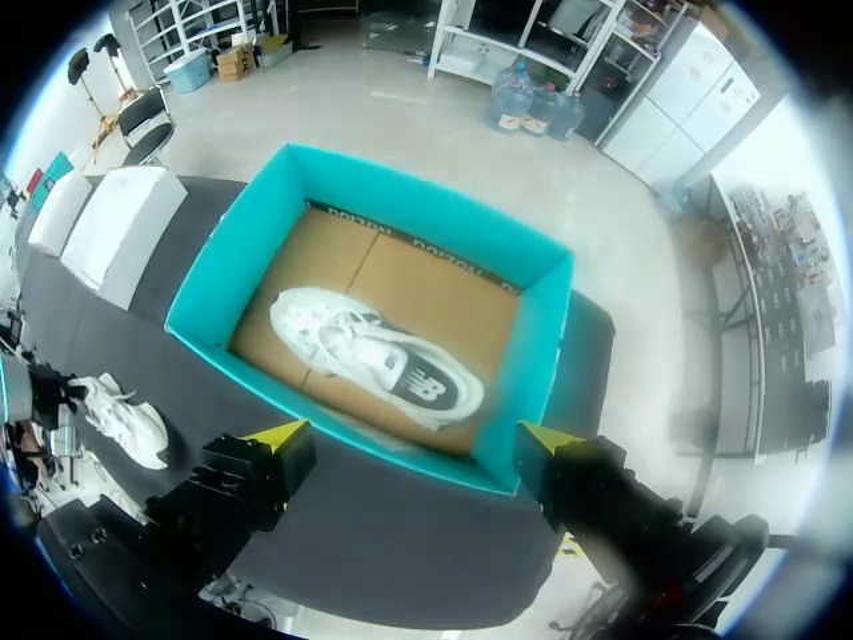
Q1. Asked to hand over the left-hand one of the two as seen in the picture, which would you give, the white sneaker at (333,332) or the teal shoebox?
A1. the white sneaker

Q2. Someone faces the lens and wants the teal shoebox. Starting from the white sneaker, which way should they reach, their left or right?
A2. left

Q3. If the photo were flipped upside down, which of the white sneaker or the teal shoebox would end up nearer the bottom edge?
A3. the teal shoebox

